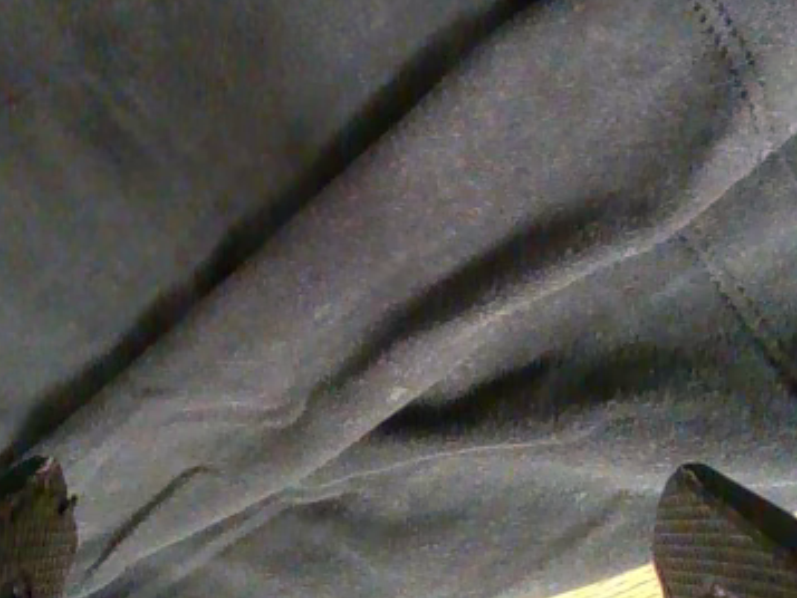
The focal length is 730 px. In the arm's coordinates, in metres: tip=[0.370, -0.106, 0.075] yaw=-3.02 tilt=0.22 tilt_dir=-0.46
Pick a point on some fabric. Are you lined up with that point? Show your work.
Fabric: at (378, 186)
Spot straight below the gripper: (426, 290)
Error right in the image ≈ -0.011 m
Error up in the image ≈ 0.024 m
Image right, in the arm's axes = (cos(yaw), sin(yaw)) = (cos(-3.02), sin(-3.02)) = (-0.993, -0.121)
Image up, in the arm's axes = (-sin(yaw), cos(yaw)) = (0.121, -0.993)
Move = error right · image right + error up · image up = -0.011 · (-0.993, -0.121) + 0.024 · (0.121, -0.993) = (0.014, -0.023) m
Goal = tip + move = (0.370, -0.106) + (0.014, -0.023) = (0.384, -0.129) m
Distance to move = √(0.014² + (-0.023)²) = 0.027 m
Lined up (within 0.02 m)? 0.027 ≥ 0.02, so no
